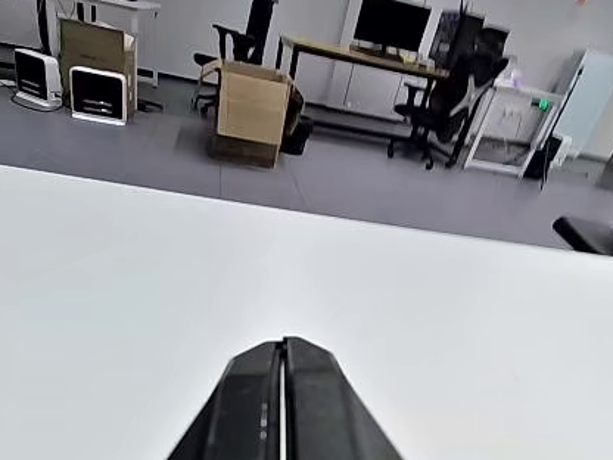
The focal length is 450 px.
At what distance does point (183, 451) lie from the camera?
6.2 cm

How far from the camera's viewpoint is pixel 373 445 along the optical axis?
61mm

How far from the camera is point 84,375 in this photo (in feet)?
0.676

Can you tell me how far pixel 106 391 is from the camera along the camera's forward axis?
0.200 metres

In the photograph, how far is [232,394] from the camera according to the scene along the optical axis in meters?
0.071

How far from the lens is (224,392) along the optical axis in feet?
0.236
